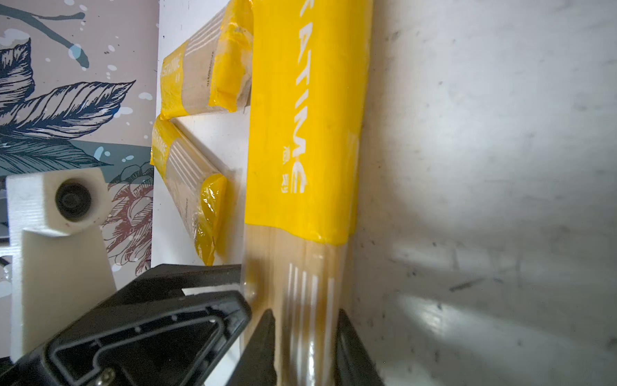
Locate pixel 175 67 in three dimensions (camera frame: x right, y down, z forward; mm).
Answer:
(-163, -144, 278)

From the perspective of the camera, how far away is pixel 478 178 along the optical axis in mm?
78

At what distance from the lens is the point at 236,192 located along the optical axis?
0.686 feet

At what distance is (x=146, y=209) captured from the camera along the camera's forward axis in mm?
579

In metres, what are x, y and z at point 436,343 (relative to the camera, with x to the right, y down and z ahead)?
(0.048, 0.052, 0.089)

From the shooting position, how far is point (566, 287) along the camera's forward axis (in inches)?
2.55

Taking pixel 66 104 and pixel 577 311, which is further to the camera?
pixel 66 104

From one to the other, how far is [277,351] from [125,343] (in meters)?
0.068

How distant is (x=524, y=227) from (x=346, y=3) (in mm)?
94

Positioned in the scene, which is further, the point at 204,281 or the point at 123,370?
the point at 204,281

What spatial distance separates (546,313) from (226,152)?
230 mm

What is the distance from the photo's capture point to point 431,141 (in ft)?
0.289

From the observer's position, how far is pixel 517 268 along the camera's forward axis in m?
0.072

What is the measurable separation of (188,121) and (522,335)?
36.8 centimetres

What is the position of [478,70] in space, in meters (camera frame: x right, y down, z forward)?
(0.056, -0.038, 0.077)

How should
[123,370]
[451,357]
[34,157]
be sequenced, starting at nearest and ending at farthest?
[451,357] < [123,370] < [34,157]

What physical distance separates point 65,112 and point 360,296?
2.177 ft

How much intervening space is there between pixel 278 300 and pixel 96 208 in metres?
0.122

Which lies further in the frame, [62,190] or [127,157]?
[127,157]

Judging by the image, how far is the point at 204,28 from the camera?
212 millimetres

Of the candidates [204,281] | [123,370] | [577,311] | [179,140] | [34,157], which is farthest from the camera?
[34,157]

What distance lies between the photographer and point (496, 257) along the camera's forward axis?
0.075 metres

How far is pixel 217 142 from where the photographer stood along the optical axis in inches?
9.57
